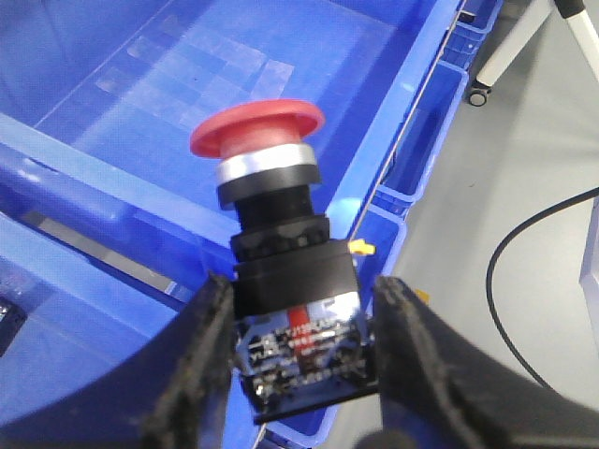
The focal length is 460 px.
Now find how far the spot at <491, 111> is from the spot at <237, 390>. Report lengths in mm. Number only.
1430
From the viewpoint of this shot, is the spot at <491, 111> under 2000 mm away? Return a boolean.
True
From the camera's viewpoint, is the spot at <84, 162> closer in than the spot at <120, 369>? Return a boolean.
False
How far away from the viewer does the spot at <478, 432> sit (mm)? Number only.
63
